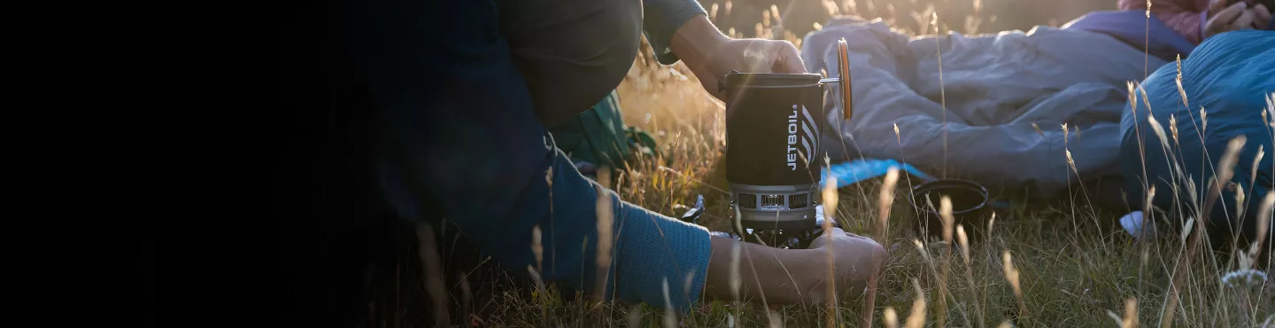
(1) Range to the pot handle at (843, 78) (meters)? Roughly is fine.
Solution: 1.23m
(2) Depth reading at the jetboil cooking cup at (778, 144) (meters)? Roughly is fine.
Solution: 1.17m
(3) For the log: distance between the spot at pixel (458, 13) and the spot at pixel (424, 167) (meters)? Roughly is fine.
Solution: 0.13m
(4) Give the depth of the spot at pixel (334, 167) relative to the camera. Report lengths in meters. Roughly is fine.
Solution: 0.90m
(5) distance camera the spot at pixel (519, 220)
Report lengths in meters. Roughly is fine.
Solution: 0.95m
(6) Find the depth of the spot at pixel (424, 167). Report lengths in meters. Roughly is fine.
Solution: 0.91m
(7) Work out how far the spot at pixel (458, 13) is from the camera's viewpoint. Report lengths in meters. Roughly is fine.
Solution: 0.88m
